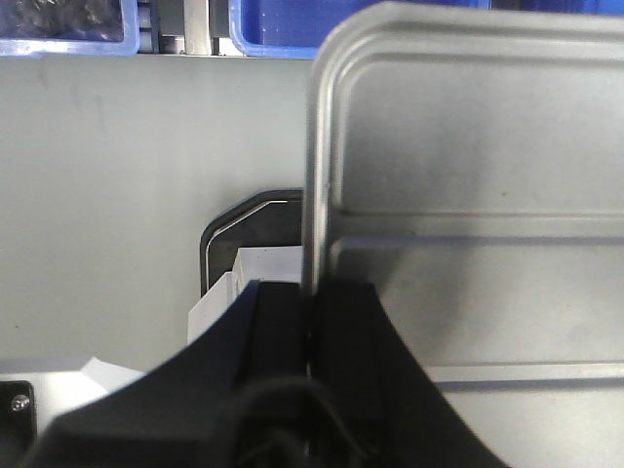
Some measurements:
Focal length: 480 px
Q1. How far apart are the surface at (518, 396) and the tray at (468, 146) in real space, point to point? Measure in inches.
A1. approx. 3.2 in

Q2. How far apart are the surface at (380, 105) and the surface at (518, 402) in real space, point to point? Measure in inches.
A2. approx. 4.0 in

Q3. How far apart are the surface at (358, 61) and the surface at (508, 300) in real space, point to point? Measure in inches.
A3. approx. 3.1 in

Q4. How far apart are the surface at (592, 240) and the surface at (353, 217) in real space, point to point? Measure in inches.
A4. approx. 2.7 in

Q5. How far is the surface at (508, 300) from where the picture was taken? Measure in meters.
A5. approx. 0.139 m

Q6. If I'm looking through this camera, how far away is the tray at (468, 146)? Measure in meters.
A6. approx. 0.125 m

